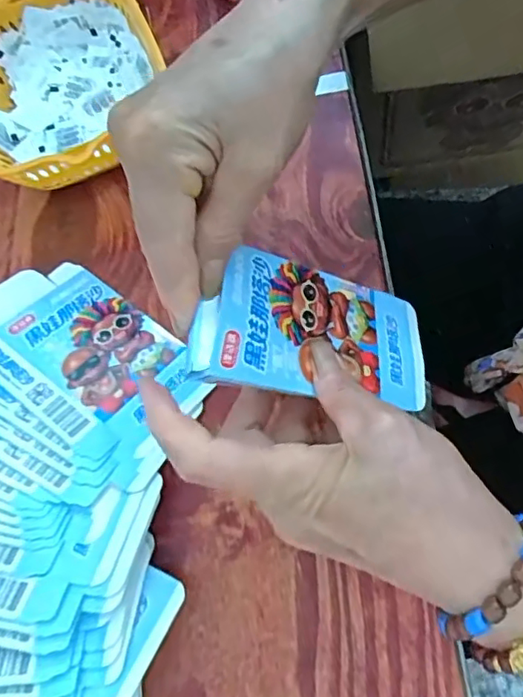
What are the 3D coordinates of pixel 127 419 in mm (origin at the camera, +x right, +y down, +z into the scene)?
(-72, 37, 347)

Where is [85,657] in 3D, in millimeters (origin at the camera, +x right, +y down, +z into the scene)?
(-79, 142, 308)

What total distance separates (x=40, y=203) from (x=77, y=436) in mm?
169

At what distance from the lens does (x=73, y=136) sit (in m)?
0.398

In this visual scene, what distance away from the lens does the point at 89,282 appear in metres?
0.390

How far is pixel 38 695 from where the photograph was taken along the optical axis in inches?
11.89

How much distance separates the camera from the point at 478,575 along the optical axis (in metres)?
0.213

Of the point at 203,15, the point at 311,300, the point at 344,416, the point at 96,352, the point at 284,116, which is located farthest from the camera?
the point at 203,15

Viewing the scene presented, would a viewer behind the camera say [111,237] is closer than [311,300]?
No

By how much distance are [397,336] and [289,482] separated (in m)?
0.119

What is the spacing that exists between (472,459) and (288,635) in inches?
10.30

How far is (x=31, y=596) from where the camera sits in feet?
1.011

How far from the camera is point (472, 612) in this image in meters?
0.216

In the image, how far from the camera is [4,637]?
30.7 cm

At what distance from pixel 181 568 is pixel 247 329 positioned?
15.4 centimetres

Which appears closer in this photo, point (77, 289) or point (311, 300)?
point (311, 300)

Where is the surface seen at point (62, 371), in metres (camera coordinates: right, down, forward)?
(-0.110, 0.010, 0.356)

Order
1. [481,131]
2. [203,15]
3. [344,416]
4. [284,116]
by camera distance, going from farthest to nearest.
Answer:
[481,131] → [203,15] → [344,416] → [284,116]

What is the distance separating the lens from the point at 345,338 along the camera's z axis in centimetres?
28.9

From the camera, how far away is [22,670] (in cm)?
30.4

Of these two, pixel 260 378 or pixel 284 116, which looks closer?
pixel 284 116

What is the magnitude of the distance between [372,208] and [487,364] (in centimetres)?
13.1

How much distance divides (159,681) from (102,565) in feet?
0.229
